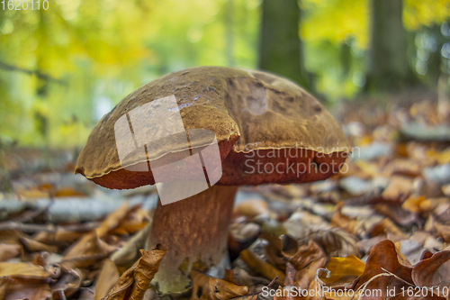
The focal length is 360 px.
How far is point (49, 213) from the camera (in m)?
0.277
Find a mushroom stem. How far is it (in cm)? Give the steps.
Location: (191, 235)
Opposite edges: (158, 291), (222, 186)
Apparent size = √((222 − 158)² + (291 − 186)²) = 123 px
Actual size ≈ 7.0 cm
Depth = focal length × actual size / apparent size = 360 × 7.0 / 123 = 20.5 cm
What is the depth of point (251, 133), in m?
0.168
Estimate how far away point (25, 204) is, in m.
0.272
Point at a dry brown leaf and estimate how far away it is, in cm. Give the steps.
Location: (382, 265)
Opposite edges: (376, 298), (391, 241)
Apparent size = √((391 − 376)² + (298 − 241)²) = 59 px
Actual size ≈ 2.8 cm
Depth = focal length × actual size / apparent size = 360 × 2.8 / 59 = 17.1 cm
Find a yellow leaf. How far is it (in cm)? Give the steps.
Location: (343, 268)
Opposite edges: (321, 276), (363, 262)
Apparent size = √((363 − 321)² + (276 − 262)²) = 44 px
Actual size ≈ 2.2 cm
Depth = focal length × actual size / apparent size = 360 × 2.2 / 44 = 18.0 cm
